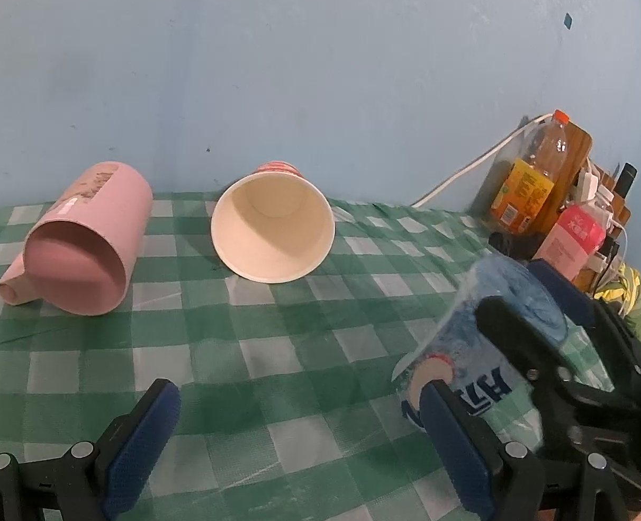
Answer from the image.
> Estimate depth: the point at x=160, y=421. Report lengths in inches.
3.3
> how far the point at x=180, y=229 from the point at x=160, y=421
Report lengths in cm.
21.8
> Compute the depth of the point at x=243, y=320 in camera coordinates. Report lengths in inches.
8.5
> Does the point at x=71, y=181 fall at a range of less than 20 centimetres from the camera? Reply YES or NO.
NO
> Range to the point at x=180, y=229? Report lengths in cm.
27.1
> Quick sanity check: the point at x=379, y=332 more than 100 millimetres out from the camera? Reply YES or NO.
YES
